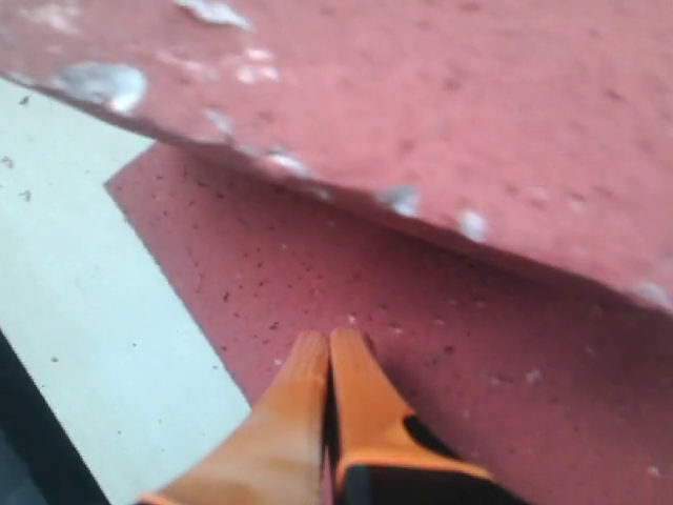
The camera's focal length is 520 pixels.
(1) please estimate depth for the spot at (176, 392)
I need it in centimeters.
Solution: That's 20.4 cm.
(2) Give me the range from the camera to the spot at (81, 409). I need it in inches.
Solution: Its depth is about 8.7 in.
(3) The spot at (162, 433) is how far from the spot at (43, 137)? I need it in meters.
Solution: 0.133 m or so.
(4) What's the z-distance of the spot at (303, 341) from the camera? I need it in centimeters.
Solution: Approximately 10.5 cm.
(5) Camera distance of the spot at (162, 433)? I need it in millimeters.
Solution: About 208 mm.
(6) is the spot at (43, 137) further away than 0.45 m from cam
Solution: no
